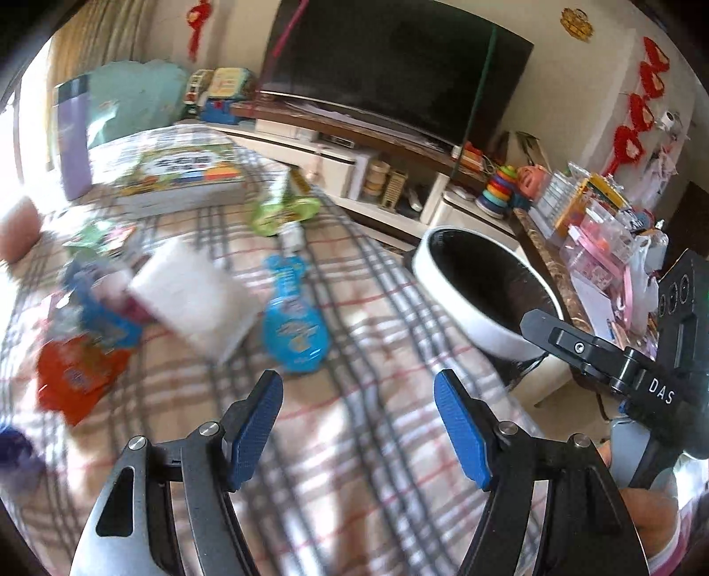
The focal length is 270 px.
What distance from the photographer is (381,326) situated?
22.1cm

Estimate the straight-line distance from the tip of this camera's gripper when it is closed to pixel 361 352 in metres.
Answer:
0.067

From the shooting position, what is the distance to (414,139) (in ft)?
3.547

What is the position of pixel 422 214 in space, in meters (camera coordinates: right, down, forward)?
(0.304, -0.420, 1.225)

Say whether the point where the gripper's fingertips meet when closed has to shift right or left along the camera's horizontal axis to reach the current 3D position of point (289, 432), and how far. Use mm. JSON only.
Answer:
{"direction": "left", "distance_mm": 41}

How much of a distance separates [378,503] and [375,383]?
0.082 meters

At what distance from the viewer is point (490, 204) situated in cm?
102.6

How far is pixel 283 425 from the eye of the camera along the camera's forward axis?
149 millimetres

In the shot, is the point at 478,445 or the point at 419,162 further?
the point at 419,162

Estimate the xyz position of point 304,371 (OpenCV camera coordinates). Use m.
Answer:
(-0.036, 0.045, 0.176)

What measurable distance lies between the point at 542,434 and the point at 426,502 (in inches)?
5.79

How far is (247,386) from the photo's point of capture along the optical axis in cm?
15.9

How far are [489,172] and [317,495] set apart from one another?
1.292 metres

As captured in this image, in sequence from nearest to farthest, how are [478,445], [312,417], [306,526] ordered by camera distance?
[478,445] → [306,526] → [312,417]

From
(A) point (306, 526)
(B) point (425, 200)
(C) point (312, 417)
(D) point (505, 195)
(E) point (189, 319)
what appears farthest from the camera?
(B) point (425, 200)

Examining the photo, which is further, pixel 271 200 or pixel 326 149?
pixel 326 149

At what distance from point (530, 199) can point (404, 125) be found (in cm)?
66.3

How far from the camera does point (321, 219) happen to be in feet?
0.971

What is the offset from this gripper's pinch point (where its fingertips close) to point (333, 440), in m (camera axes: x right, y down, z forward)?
(-0.015, 0.047, 0.018)

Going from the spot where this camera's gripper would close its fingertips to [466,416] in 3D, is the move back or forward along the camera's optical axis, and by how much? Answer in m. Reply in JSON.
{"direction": "back", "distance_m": 0.050}

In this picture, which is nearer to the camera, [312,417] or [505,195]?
[312,417]

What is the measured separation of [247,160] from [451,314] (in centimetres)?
39.2

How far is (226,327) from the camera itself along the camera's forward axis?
0.478ft

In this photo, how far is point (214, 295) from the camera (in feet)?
0.485

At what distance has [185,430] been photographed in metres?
0.123

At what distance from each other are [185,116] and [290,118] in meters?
0.802

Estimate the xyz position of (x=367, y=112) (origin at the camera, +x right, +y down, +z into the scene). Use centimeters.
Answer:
(3.9, -90.9, 107.3)
